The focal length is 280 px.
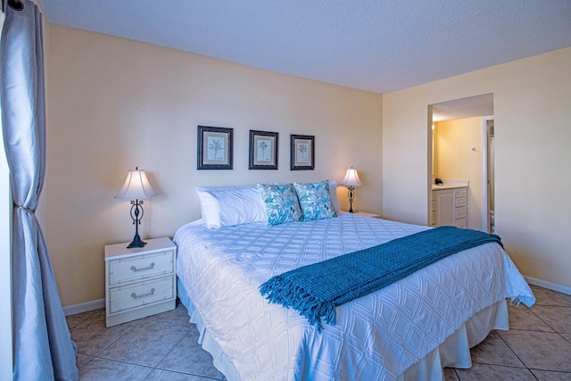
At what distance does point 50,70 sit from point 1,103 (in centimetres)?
120

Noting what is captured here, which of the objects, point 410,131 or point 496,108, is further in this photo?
point 410,131

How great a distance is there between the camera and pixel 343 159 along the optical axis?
4.10m

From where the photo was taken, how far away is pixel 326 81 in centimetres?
381

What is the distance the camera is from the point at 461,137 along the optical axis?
534 cm

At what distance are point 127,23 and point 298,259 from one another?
2307mm

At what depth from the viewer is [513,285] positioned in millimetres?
2008

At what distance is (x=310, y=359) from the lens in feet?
3.37

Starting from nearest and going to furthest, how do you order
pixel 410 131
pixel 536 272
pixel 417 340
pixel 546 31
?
1. pixel 417 340
2. pixel 546 31
3. pixel 536 272
4. pixel 410 131

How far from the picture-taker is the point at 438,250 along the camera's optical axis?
1.76m

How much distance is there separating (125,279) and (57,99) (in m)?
1.57

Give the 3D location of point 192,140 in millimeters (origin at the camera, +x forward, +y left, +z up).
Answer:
(2900, 956, 512)

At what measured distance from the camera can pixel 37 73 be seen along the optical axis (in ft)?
5.04

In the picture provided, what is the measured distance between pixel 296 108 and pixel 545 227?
302cm

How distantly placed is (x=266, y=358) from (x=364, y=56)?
2900mm

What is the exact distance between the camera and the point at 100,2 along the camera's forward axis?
200 centimetres

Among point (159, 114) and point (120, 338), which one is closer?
point (120, 338)

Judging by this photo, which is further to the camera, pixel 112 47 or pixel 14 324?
pixel 112 47

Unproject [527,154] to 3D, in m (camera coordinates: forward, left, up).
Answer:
(3.06, -2.62, 0.39)

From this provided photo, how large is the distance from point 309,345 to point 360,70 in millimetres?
3170

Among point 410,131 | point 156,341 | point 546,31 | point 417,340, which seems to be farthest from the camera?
point 410,131

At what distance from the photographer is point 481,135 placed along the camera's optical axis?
4949 mm

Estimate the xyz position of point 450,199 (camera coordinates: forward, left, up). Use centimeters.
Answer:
(500, -291, -16)
